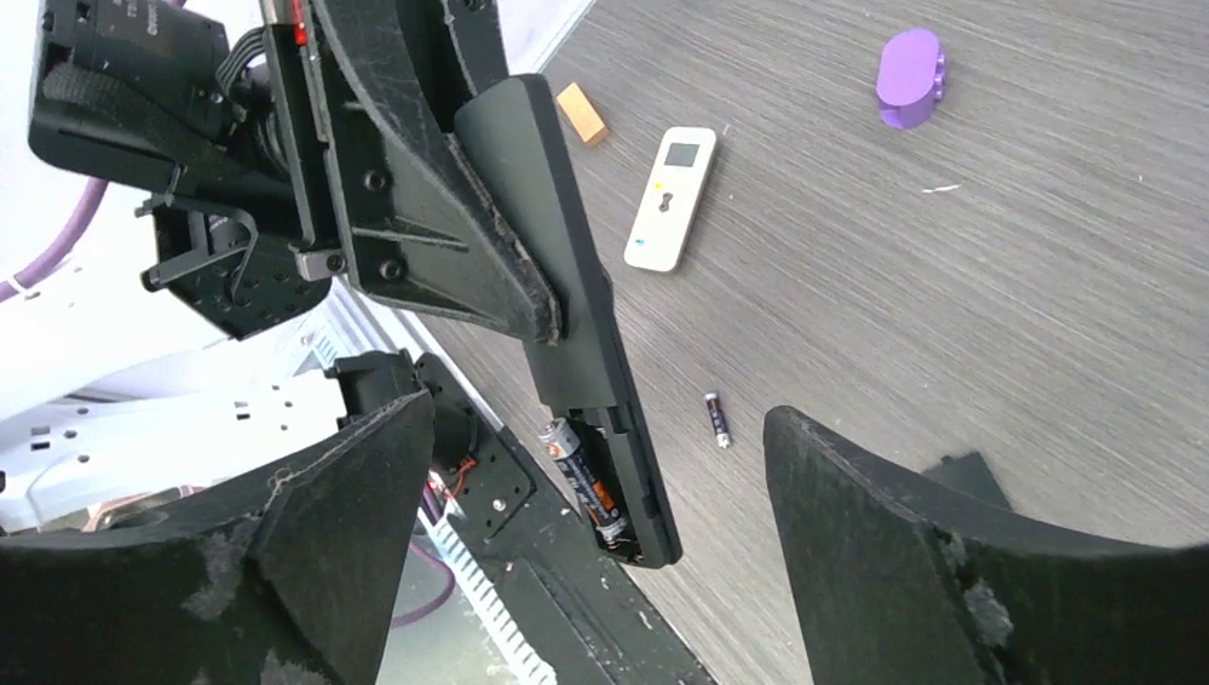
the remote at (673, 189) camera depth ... 20.9 inches.
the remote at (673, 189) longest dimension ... 5.2 inches.
